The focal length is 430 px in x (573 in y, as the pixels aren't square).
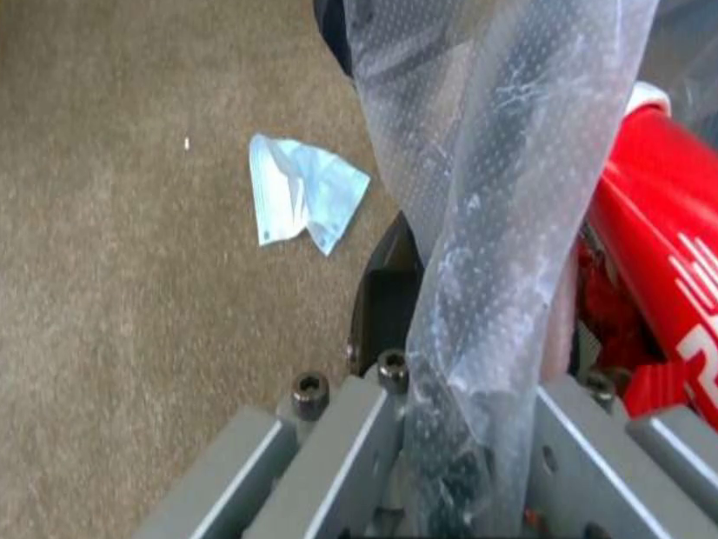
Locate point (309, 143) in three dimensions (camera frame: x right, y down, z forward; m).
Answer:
(-0.057, -0.109, 0.491)

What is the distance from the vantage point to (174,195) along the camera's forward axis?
463 millimetres

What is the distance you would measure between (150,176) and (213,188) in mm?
68

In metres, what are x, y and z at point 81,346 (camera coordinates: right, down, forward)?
(-0.261, 0.054, 0.410)

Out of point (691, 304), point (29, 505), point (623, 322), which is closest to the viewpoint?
point (691, 304)

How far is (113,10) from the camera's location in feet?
1.767

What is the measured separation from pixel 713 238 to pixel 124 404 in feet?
1.427

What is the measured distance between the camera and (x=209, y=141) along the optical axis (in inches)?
19.14

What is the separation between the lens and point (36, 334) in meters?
0.411

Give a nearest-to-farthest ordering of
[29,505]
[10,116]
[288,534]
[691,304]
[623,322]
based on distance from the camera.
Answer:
1. [288,534]
2. [691,304]
3. [623,322]
4. [29,505]
5. [10,116]

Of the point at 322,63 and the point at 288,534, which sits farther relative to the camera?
the point at 322,63

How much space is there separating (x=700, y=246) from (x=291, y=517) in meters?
0.091

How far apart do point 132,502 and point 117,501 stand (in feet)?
0.041

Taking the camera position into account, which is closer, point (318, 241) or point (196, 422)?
point (196, 422)

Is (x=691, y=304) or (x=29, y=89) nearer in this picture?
(x=691, y=304)

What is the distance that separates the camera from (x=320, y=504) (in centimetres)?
6.5

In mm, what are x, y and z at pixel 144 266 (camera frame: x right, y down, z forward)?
(-215, -3, 437)

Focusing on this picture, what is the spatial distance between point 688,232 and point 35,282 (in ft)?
1.688

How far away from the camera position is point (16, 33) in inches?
20.40

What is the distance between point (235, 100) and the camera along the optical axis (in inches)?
19.89

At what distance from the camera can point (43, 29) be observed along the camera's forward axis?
1.718 ft

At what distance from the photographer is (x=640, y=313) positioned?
105 millimetres

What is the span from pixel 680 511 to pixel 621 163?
0.062m
